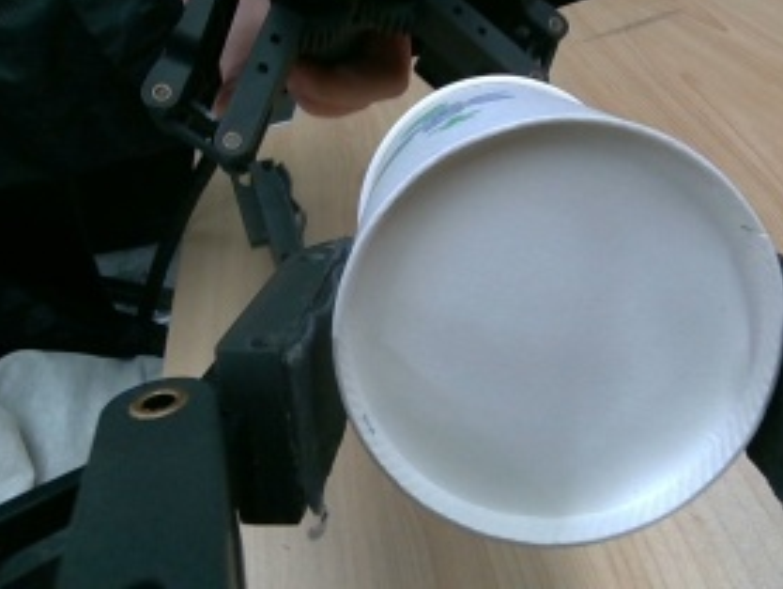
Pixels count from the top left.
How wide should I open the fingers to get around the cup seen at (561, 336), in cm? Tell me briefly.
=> For the cup seen at (561, 336), the width is 5.3 centimeters.
